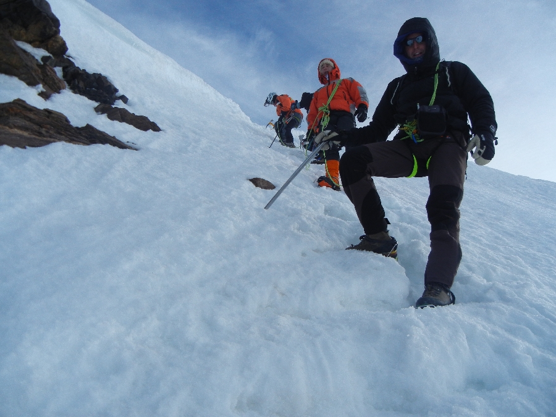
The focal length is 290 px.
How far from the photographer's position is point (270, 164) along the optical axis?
17.7ft

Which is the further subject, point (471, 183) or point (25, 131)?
point (471, 183)

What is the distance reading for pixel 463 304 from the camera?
1881mm

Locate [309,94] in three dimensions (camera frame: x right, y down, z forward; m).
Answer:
(0.81, -2.98, 7.63)

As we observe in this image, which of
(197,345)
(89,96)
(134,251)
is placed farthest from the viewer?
(89,96)

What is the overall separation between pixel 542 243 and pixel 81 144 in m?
5.74

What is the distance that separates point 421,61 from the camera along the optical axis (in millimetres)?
2842

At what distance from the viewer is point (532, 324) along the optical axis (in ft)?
5.53

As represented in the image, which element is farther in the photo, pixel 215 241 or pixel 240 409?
pixel 215 241

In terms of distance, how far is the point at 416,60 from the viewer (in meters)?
2.85

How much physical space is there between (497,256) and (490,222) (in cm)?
206

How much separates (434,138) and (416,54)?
0.91 meters

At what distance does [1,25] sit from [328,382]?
8.46m

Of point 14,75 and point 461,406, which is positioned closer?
point 461,406

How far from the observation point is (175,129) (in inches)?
229

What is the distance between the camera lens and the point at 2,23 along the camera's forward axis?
6.11 metres

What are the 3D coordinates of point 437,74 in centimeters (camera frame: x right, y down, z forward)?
(149, -125, 274)

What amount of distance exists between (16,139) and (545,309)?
4547 mm

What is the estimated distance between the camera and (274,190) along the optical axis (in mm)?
3896

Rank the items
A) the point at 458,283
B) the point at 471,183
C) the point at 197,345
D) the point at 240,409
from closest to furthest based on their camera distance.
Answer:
the point at 240,409, the point at 197,345, the point at 458,283, the point at 471,183

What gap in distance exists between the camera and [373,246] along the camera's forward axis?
8.32ft

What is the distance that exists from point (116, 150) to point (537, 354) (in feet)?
13.7

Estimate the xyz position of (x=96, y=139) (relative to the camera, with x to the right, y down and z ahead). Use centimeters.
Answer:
(-232, -88, 374)
